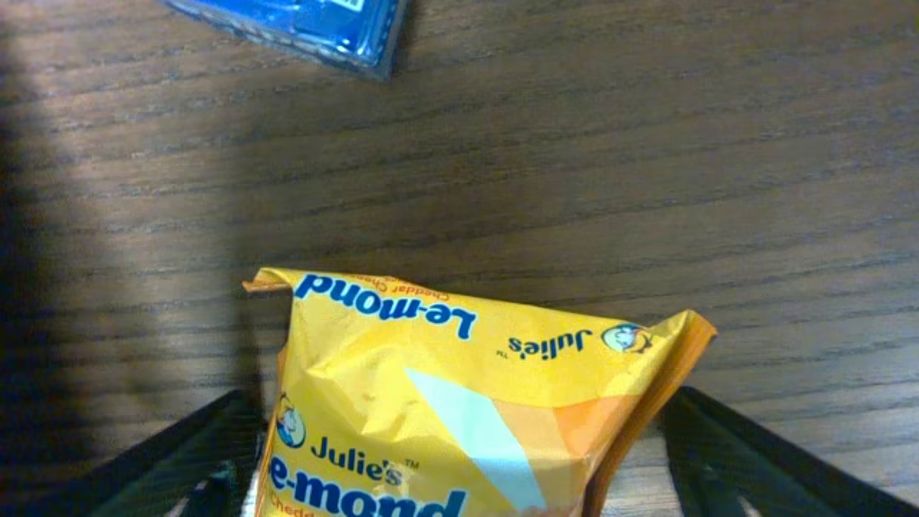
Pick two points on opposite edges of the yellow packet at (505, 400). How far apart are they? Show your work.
Real size ≈ 6.0 cm
Opposite edges: (279, 392), (659, 406)
Size in pixels = √((659 − 279)² + (406 − 392)²) = 380 px
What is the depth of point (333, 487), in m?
0.069
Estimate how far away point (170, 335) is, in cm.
9.7
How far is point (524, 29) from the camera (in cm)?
8.6
